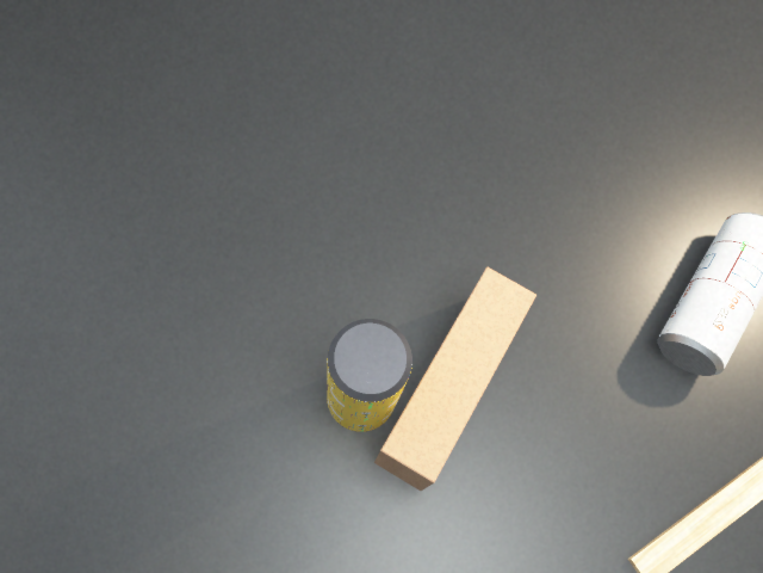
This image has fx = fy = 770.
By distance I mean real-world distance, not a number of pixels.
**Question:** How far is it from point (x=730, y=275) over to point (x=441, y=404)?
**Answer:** 10.2 in

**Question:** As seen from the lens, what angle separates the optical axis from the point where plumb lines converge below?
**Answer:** 19°

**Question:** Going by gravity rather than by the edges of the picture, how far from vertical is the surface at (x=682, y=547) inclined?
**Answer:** 90°

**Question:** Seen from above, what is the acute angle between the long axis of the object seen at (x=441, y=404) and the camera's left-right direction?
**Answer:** 60°

